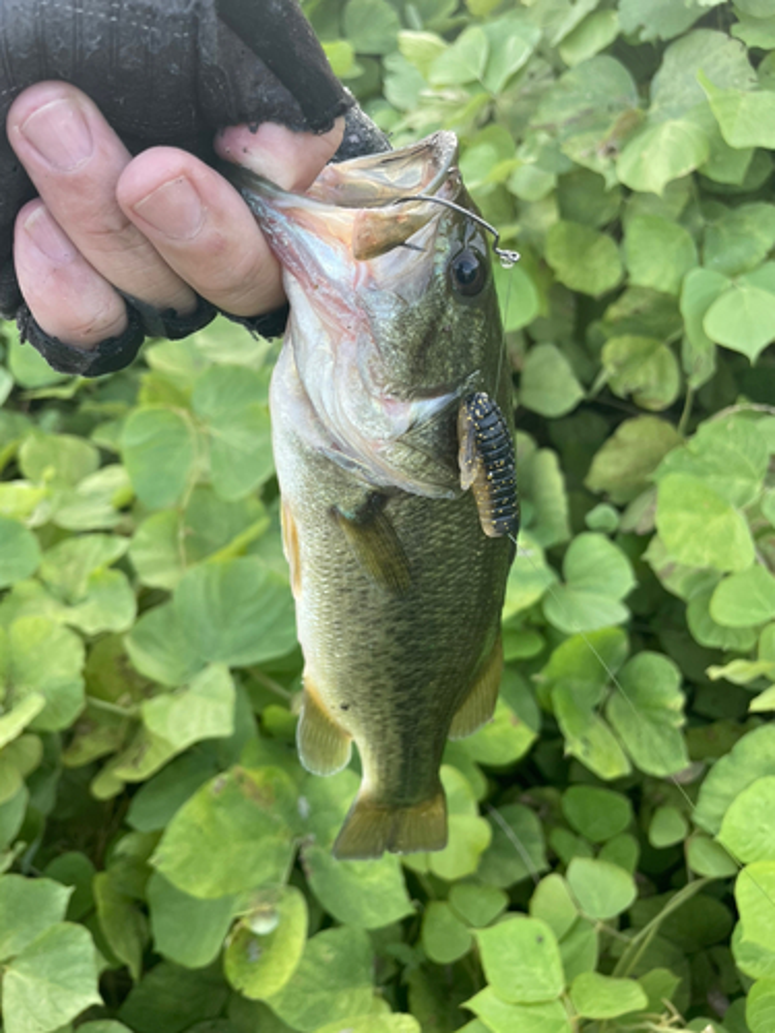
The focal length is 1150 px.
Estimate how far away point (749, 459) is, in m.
0.572
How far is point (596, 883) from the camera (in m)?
0.529
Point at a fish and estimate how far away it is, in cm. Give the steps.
Pixel: (393, 474)
Opposite edges: (381, 158), (399, 852)
Apparent size = √((399 - 381)² + (852 - 158)²) = 694 px
Physical size ≈ 23.7 cm
Distance = focal length × physical size / apparent size = 1150 × 23.7 / 694 = 39.3 cm
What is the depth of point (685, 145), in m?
0.586
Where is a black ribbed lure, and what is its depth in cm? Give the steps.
Pixel: (488, 463)
Opposite edges: (476, 393), (503, 536)
Apparent size = √((503 - 476)² + (536 - 393)²) = 146 px
Physical size ≈ 4.5 cm
Distance = focal length × physical size / apparent size = 1150 × 4.5 / 146 = 35.4 cm
